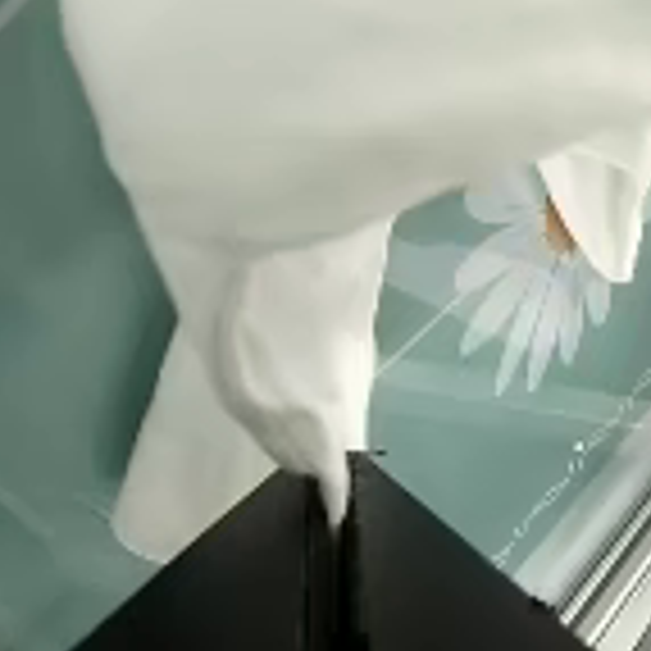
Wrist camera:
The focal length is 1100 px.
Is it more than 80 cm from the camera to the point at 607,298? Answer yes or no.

no

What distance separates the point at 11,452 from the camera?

about 17.2 cm

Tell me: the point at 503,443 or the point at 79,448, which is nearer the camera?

the point at 79,448

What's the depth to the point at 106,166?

about 16.7 cm

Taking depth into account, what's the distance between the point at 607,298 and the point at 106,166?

about 21.6 cm

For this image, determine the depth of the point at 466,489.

about 31.0 cm

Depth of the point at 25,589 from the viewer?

about 18.5 cm

